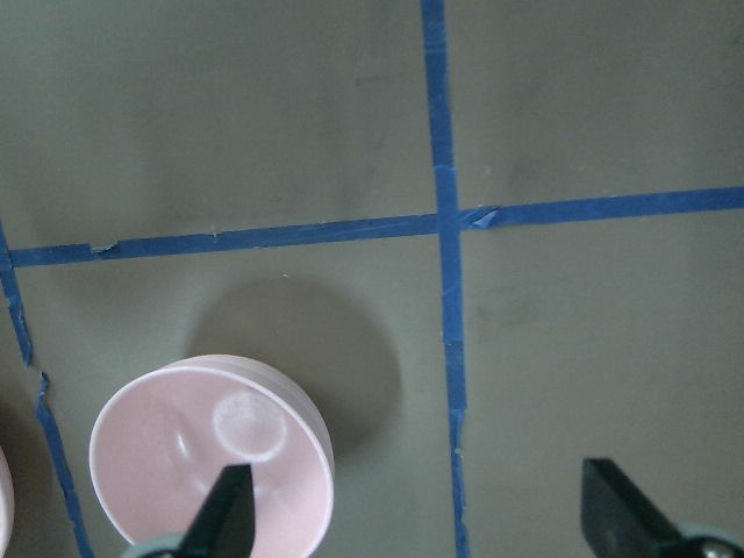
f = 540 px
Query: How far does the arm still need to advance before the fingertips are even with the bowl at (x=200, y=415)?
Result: 13 centimetres ahead.
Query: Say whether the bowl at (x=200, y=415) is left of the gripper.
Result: Yes.
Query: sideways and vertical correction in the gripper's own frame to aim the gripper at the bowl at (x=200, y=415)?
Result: Go 11 centimetres left and 3 centimetres down.
